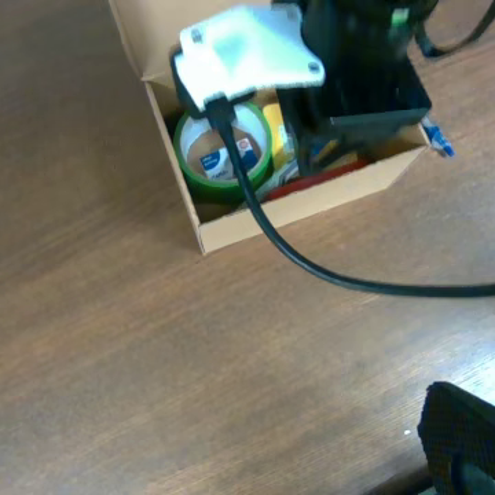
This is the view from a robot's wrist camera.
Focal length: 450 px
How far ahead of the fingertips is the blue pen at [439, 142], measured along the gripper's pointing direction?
Approximately 36.8 centimetres.
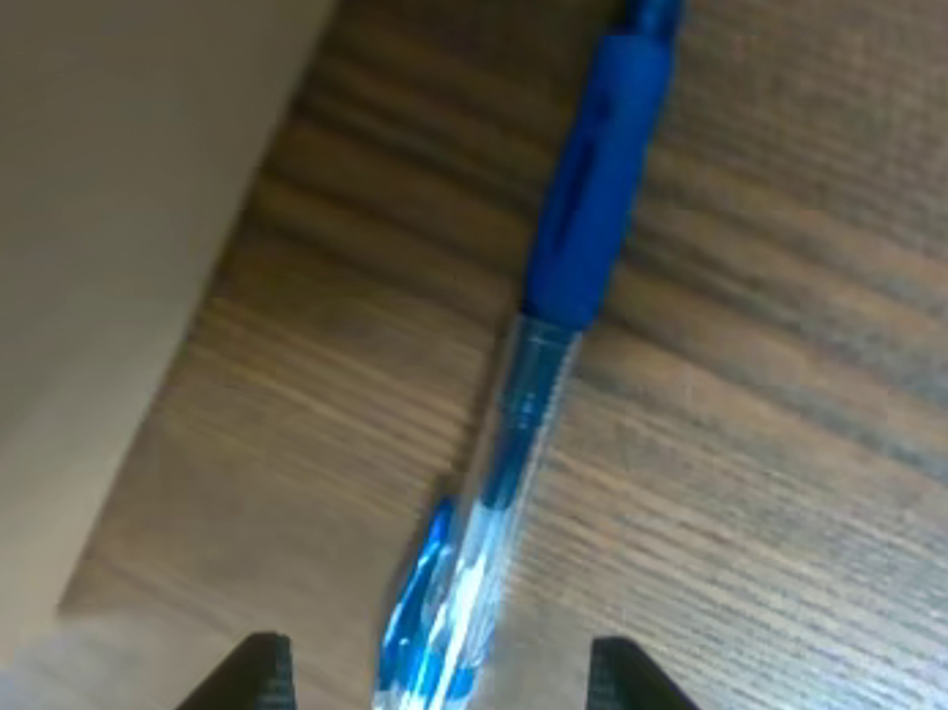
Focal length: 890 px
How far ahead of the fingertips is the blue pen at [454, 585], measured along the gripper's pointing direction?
Approximately 4.0 centimetres.
